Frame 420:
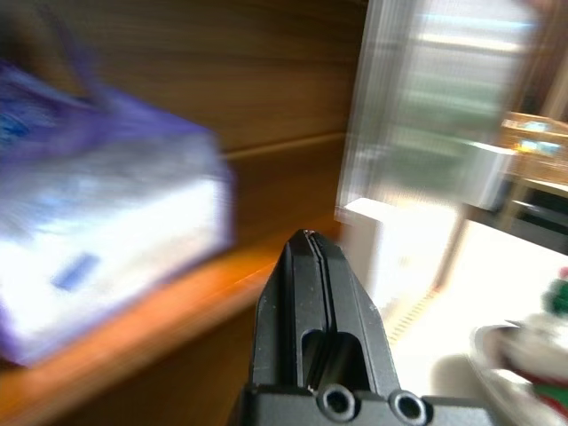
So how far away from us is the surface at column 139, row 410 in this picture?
Somewhere near 12.6 cm.
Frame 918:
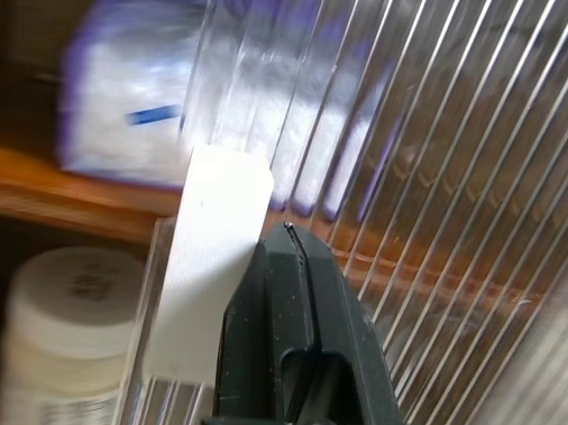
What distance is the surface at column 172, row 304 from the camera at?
Its depth is about 10.0 cm.
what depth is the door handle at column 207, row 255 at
Around 9.6 cm.
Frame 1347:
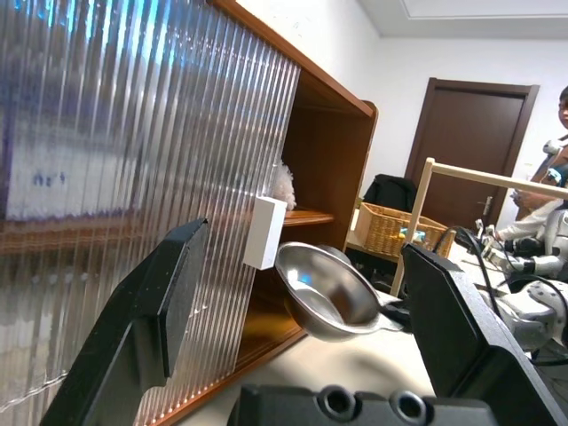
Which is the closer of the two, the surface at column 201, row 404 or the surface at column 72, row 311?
Pretty sure it's the surface at column 72, row 311.
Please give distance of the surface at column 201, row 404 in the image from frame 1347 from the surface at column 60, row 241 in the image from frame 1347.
20.8 cm or so.
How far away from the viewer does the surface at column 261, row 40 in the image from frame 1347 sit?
That's 24.7 cm.
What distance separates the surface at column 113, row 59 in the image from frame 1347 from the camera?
It's 16.6 cm away.
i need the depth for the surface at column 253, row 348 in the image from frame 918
Somewhere near 6.9 cm.
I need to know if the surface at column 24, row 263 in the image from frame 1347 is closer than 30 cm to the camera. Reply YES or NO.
YES
